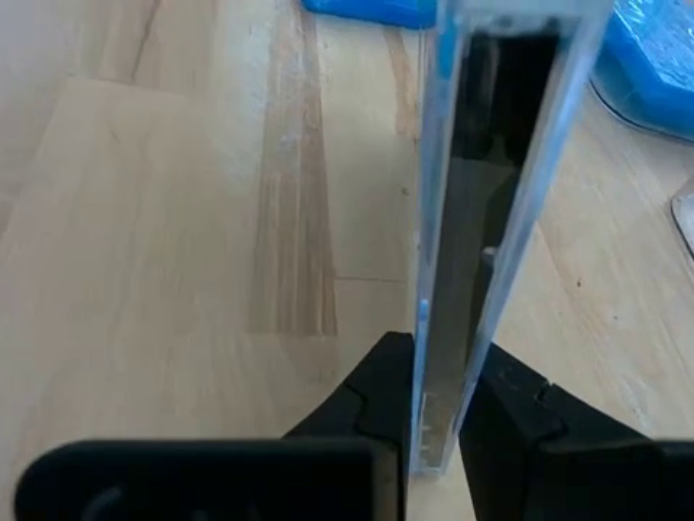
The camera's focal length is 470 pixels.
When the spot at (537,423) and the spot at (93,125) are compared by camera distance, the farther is the spot at (93,125).
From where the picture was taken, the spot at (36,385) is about 4.7 inches away.
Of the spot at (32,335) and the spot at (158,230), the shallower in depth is the spot at (32,335).
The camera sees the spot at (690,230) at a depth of 8.7 inches.
